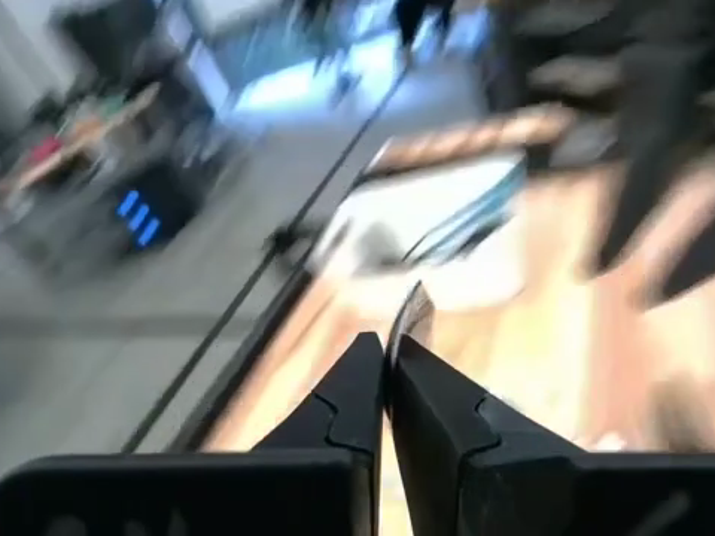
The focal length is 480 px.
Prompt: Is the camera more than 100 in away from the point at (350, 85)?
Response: Yes.

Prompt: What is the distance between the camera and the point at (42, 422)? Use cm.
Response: 216.6 cm.

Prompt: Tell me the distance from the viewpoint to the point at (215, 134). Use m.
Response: 4.430 m.

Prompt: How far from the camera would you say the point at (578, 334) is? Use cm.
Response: 38.8 cm.

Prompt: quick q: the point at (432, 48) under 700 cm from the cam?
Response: Yes.

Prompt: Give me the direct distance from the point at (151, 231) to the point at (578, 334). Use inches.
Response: 129.3 in.

